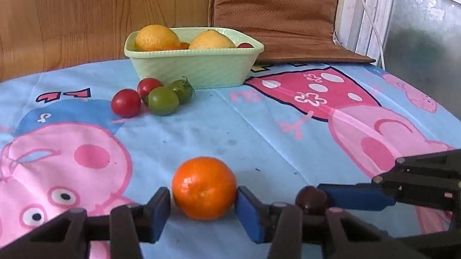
Looking at the pale green bowl near (196, 54) and the brown cushion near (275, 8), what sits nearer the lens is the pale green bowl.
Measured across, the orange mandarin near (204, 188) comes to 3.8cm.
The range from the camera to the orange mandarin near (204, 188) is 13.8cm.
